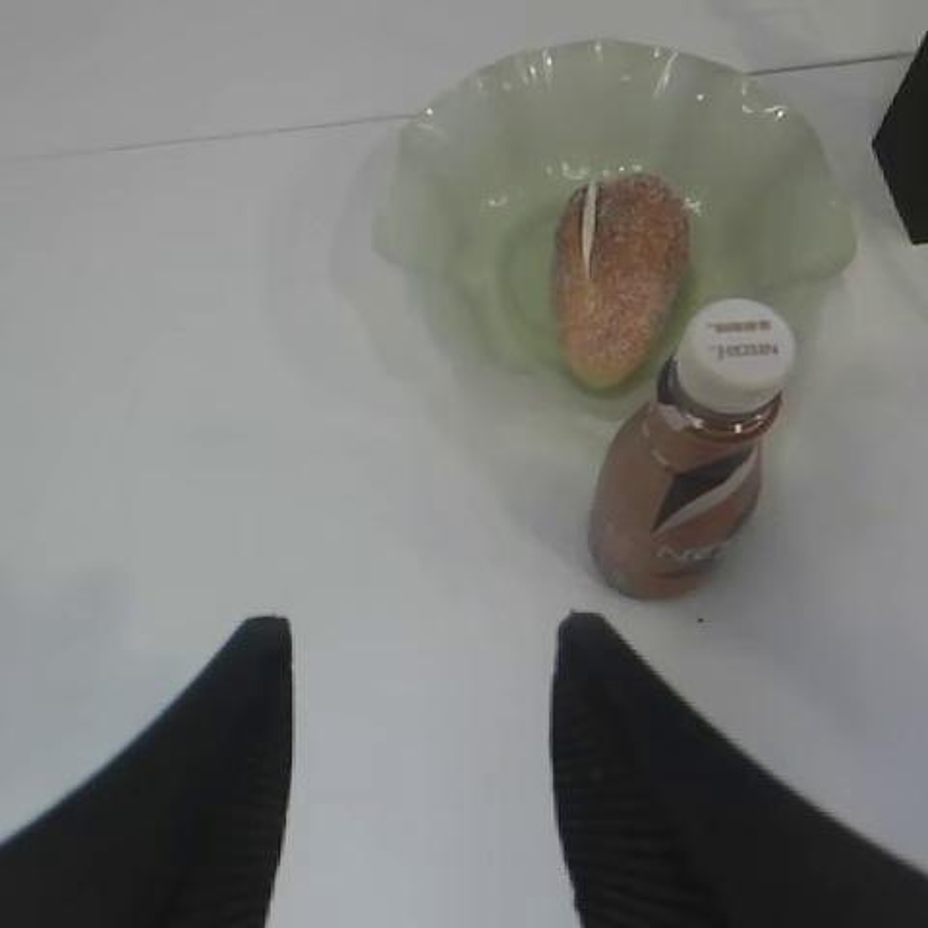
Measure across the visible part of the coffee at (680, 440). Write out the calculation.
Real span ~ 5.3 cm
Edges: (637, 412), (760, 492)
Span in pixels = sqrt((760 - 637)**2 + (492 - 412)**2) = 147 px
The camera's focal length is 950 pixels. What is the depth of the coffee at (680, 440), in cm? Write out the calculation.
Depth = focal length * real span / span in pixels = 950 * 5.3 / 147 = 34.3 cm
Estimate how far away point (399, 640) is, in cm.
40.9
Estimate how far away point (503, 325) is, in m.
0.48
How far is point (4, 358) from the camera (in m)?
0.50
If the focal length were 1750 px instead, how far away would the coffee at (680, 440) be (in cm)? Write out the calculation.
Depth = focal length * real span / span in pixels = 1750 * 5.3 / 147 = 63.1 cm
